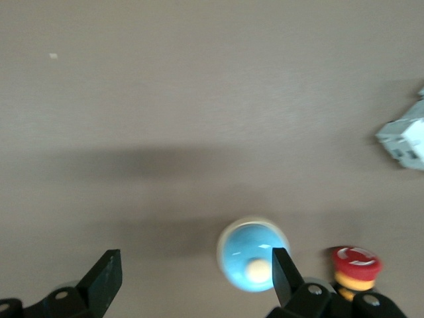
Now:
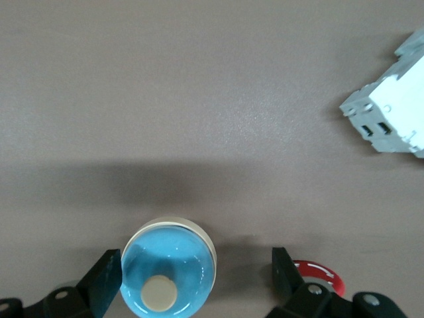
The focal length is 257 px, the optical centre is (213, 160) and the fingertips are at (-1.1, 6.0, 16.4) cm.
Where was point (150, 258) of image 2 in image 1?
[246, 246]
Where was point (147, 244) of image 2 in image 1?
[240, 237]
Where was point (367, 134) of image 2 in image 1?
[396, 155]
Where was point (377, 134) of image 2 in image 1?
[404, 157]
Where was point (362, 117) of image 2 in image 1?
[394, 144]
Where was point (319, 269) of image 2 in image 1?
[359, 253]
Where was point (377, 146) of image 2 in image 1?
[403, 164]
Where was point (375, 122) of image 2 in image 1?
[405, 150]
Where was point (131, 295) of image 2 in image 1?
[237, 268]
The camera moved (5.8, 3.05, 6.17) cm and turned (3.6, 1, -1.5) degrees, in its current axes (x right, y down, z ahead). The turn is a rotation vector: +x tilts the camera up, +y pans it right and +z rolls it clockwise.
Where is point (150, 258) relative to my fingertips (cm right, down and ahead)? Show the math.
Same point in image 1: (246, 246)
Lens distortion: small
Without the rotation = (246, 246) rotated by (-3.6, -1, 1.5) degrees = (240, 265)
Shift in x = 240 - 150 = 90 px
Pixels from centre = 240 - 213 = 27 px
Depth = (focal length * move right - pixels from centre * move ahead) / shift = (257 * 5.8 - 27 * 6.17) / 90 = (1490.6 - 166.59) / 90 = 1324.01 / 90 = 14.7 cm
Right of the camera = (x - centre x) * depth / focal length = (150 - 213) * 14.7 / 257 = -3.6 cm
Down from the camera = (y - centre y) * depth / focal length = (258 - 160) * 14.7 / 257 = 5.6 cm
From the fingertips = (right, down, depth) - fingertips = (-3.6, 5.6, 14.7) - (-1.1, 6.0, 16.4) = (-2.5, -0.4, -1.7) cm
Between the fingers? maybe
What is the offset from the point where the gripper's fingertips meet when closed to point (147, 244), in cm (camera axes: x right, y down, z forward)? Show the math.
Same point in image 1: (240, 237)
Lens distortion: small
Without the rotation = (240, 237) rotated by (-3.6, -1, 1.5) degrees = (234, 255)
Shift in x = 234 - 147 = 87 px
Pixels from centre = 234 - 213 = 21 px
Depth = (focal length * move right - pixels from centre * move ahead) / shift = (257 * 5.8 - 21 * 6.17) / 87 = (1490.6 - 129.57) / 87 = 1361.03 / 87 = 15.6 cm
Right of the camera = (x - centre x) * depth / focal length = (147 - 213) * 15.6 / 257 = -4.0 cm
Down from the camera = (y - centre y) * depth / focal length = (244 - 160) * 15.6 / 257 = 5.1 cm
From the fingertips = (right, down, depth) - fingertips = (-4.0, 5.1, 15.6) - (-1.1, 6.0, 16.4) = (-2.9, -0.9, -0.8) cm
Between the fingers? maybe
